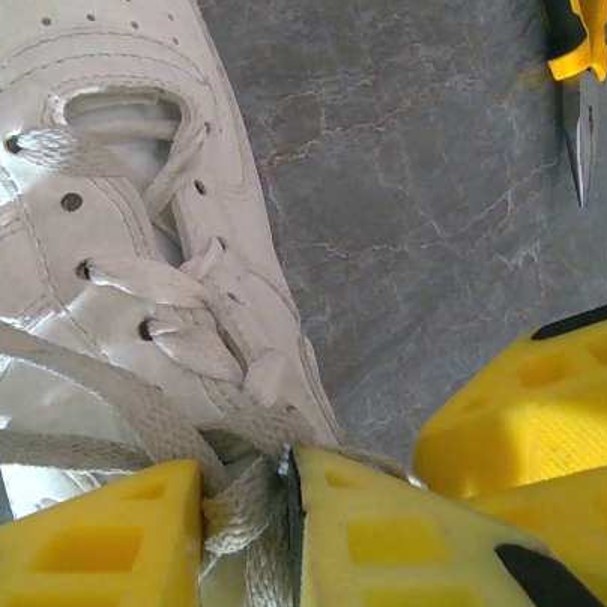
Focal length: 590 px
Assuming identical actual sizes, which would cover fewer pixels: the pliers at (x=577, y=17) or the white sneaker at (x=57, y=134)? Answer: the pliers
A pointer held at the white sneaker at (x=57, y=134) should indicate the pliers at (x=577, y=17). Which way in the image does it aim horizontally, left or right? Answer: right
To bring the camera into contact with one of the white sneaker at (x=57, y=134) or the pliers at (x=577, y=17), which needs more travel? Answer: the pliers
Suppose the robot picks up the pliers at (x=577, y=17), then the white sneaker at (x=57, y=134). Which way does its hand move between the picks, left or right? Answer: left
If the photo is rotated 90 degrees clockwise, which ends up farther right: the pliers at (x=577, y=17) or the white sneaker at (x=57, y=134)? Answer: the pliers
